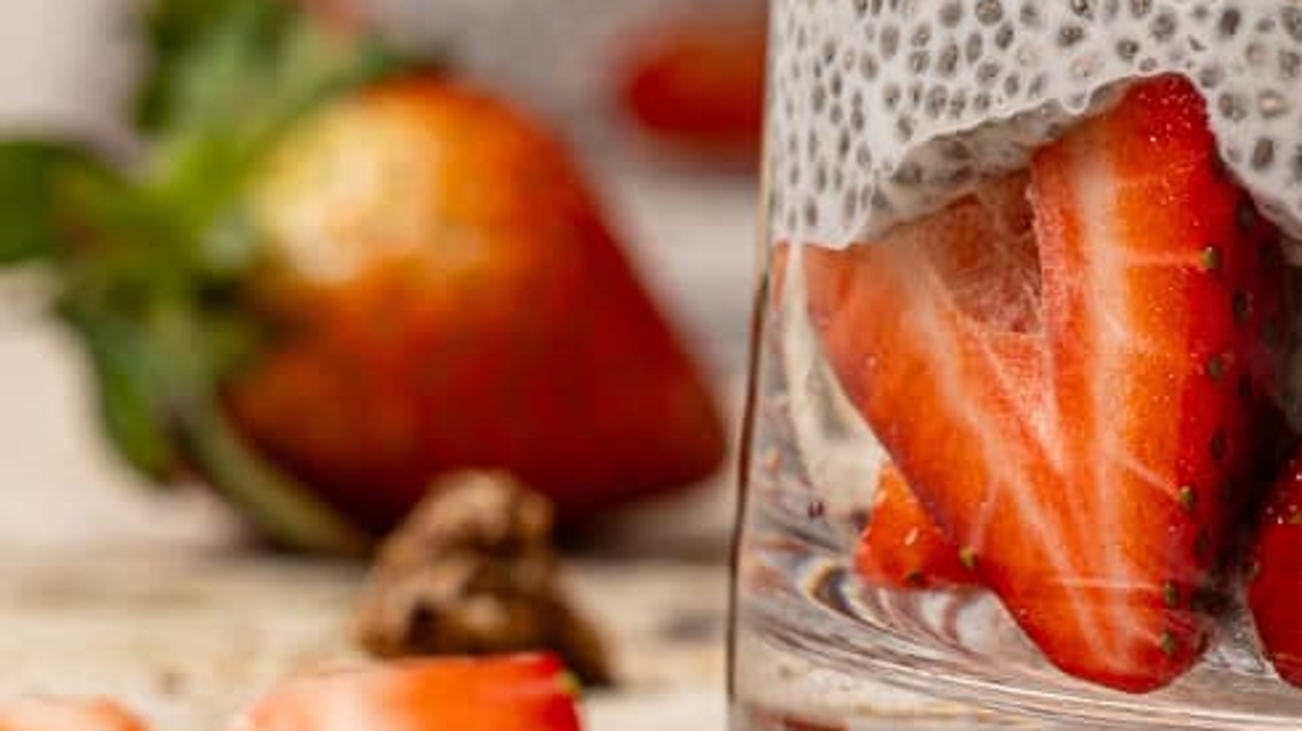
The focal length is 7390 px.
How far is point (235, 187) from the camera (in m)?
0.597
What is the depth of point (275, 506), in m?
0.593
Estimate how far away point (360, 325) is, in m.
0.588
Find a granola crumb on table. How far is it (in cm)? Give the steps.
Position in the image: (476, 580)
Edges: (375, 556), (596, 623)
Span in the image = √((596 - 375)² + (623 - 556)²) = 231 px
True span ≈ 1.7 cm
Distance = focal length · true span / span in the image = 7390 · 1.7 / 231 = 54.4 cm
